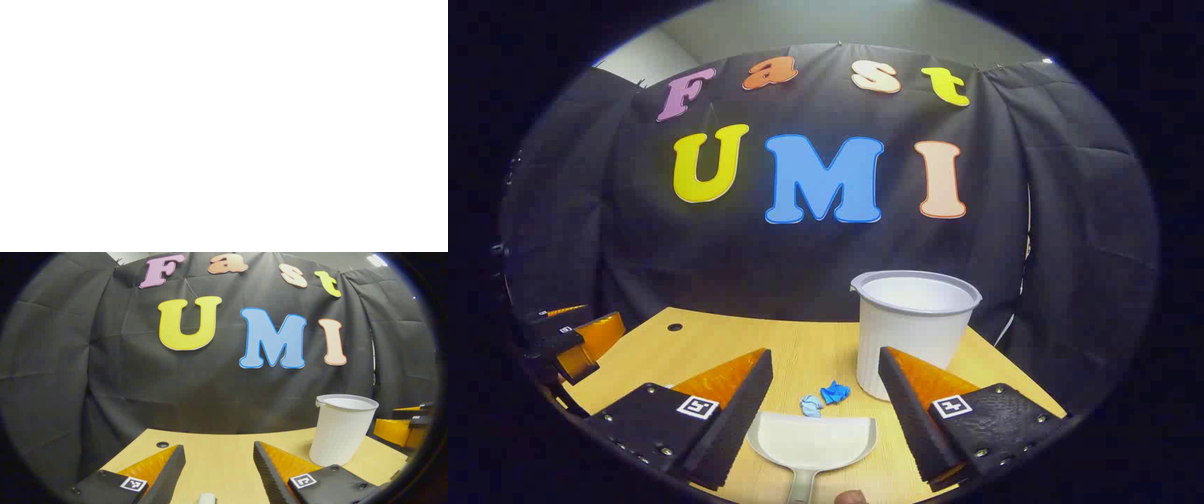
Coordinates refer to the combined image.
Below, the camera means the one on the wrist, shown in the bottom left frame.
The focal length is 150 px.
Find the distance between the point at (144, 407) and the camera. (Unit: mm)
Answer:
Roughly 693 mm
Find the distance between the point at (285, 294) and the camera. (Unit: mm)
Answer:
Roughly 697 mm
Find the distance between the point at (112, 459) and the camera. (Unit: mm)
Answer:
Roughly 350 mm
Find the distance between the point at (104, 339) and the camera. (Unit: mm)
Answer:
Roughly 673 mm
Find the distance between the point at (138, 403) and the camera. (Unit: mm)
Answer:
Roughly 691 mm
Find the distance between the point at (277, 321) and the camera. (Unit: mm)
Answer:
Roughly 697 mm
